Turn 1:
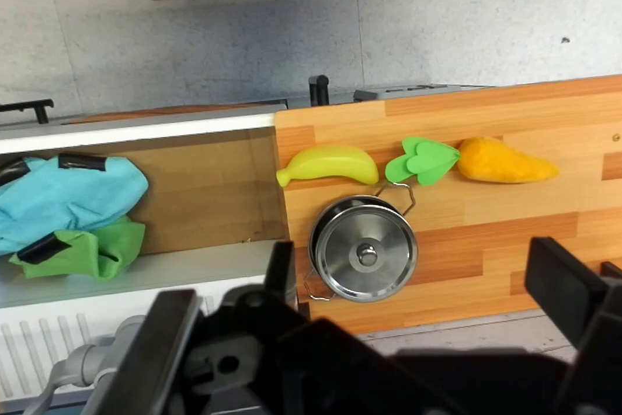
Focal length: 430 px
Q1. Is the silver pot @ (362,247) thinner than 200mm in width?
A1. yes

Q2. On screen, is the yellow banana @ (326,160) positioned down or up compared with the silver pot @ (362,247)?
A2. up

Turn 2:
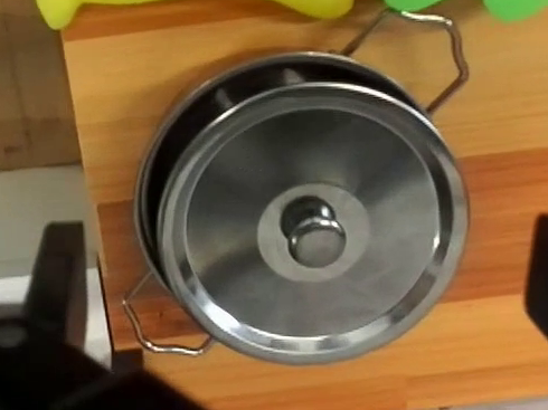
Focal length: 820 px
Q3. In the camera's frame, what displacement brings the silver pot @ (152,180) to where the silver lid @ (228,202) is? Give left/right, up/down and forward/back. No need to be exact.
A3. right 24mm, down 7mm, back 3mm

